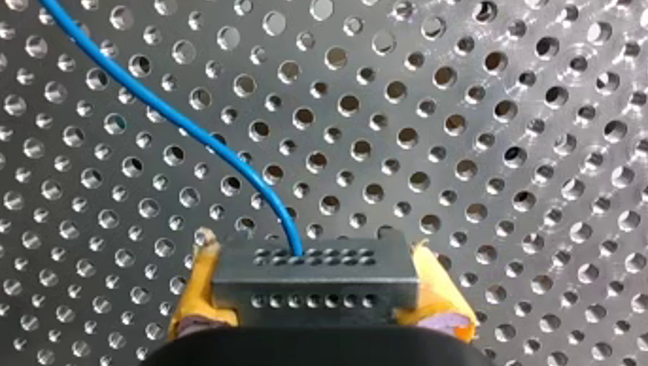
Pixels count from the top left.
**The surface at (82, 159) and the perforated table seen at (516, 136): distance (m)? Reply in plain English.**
Around 0.188m.

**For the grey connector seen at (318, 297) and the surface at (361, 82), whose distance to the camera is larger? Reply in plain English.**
The surface at (361, 82) sits farther back.

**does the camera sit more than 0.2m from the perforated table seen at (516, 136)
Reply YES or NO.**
YES

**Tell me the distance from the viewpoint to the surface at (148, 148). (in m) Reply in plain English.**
It's about 0.248m away.

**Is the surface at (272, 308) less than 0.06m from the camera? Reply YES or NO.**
NO

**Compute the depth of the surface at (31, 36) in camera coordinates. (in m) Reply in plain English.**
It's about 0.237m away.

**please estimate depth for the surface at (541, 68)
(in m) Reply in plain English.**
Depth: 0.231m.

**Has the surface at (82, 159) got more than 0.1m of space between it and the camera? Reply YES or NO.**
YES

